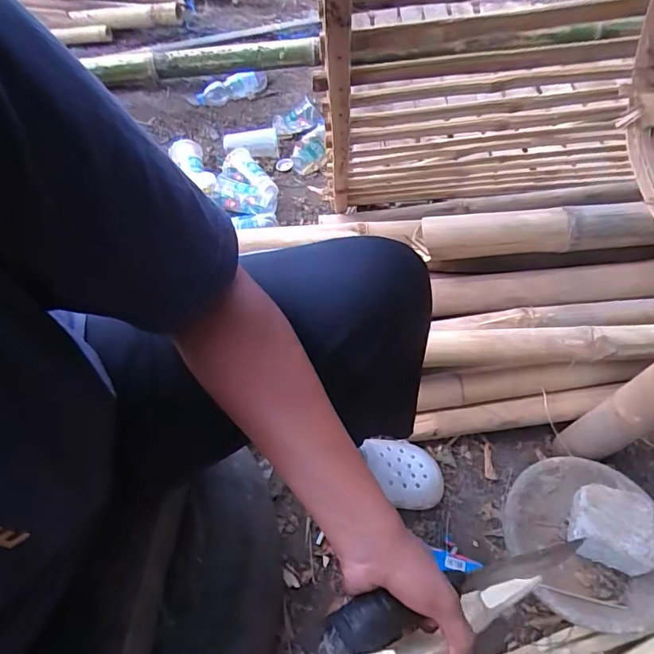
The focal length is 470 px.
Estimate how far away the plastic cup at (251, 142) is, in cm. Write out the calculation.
Edge pixels: (223, 147), (278, 143)
Actual size ≈ 15.6 cm
Size in the image = √((278 - 223)² + (147 - 143)²) = 55 px
Depth = focal length · actual size / size in the image = 470 · 15.6 / 55 = 133.3 cm
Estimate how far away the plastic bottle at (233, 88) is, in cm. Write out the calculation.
Edge pixels: (189, 99), (267, 83)
Actual size ≈ 24.7 cm
Size in the image = √((267 - 189)² + (99 - 83)²) = 80 px
Depth = focal length · actual size / size in the image = 470 · 24.7 / 80 = 145.1 cm
